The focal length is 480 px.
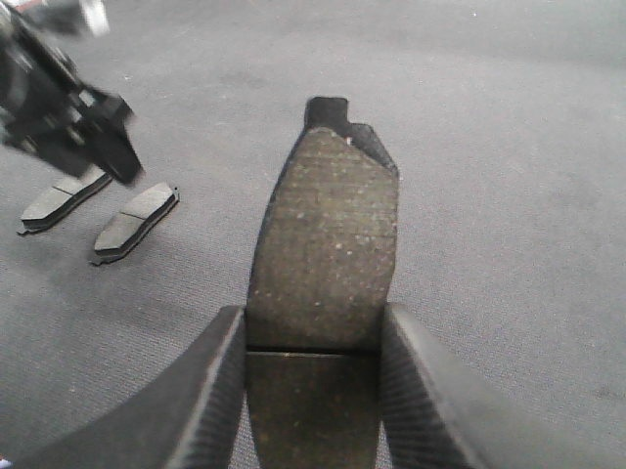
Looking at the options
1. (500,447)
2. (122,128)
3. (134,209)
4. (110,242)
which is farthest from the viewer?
(134,209)

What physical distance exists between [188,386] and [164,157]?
505 millimetres

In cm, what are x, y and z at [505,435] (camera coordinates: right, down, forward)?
(2.7, 3.0, 6.7)

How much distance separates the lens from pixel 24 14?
0.33 metres

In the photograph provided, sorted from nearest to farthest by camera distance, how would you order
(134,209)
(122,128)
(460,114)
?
(122,128) → (134,209) → (460,114)

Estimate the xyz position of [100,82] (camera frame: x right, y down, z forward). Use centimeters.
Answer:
(-30.1, -19.4, 69.2)

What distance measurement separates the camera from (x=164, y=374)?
0.291 feet

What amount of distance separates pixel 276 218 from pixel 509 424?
0.216 feet

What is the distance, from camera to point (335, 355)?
0.400 feet

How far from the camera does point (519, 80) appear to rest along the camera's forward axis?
2.215 feet

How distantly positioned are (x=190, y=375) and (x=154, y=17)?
0.93 m

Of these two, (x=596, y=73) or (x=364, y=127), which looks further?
(x=596, y=73)

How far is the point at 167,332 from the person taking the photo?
384 millimetres

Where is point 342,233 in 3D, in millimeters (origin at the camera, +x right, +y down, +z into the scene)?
(8, 4, 118)

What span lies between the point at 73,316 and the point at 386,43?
2.010 feet

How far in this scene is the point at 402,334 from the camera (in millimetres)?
104

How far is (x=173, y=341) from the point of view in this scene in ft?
1.24

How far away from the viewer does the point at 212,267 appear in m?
0.43

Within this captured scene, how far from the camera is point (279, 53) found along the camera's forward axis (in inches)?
29.85

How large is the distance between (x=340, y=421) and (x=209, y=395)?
0.05 m

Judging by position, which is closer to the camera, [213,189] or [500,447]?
[500,447]

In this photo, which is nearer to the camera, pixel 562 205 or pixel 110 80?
pixel 562 205

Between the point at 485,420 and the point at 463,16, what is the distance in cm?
91.1
